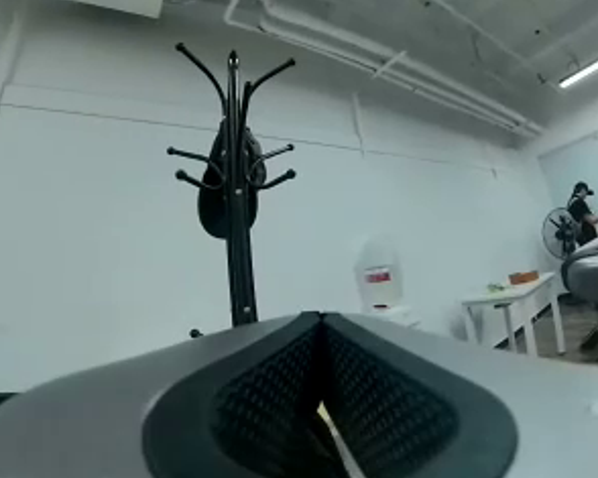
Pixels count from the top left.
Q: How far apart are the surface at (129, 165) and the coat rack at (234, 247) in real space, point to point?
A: 1.27 m
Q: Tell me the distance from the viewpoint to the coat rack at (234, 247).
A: 0.62 m
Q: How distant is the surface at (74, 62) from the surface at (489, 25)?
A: 4.08 m
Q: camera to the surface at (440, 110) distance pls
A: 3.19 m
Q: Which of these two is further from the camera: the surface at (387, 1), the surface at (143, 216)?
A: the surface at (387, 1)
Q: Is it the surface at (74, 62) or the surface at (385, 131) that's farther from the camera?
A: the surface at (385, 131)
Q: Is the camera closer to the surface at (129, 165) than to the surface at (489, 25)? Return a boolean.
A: true
